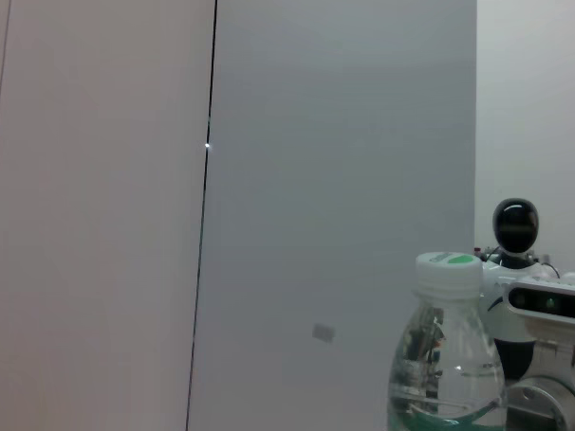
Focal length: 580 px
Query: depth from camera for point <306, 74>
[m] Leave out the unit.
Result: 0.886
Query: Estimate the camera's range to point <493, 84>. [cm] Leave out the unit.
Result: 283.8
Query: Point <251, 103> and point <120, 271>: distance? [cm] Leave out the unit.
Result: 35.3
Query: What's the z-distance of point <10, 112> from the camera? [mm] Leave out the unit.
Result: 532
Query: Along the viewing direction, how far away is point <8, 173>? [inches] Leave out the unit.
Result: 20.9
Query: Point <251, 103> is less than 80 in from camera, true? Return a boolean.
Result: True
